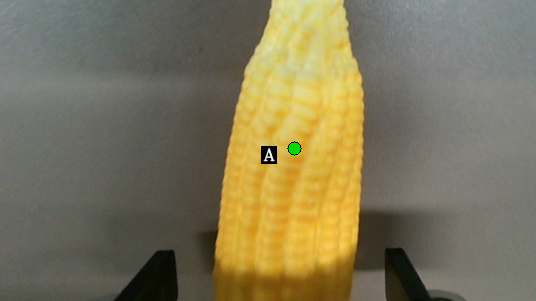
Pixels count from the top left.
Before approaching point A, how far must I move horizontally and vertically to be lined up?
Right: 0.7 centimeters / up: 5.8 centimeters.
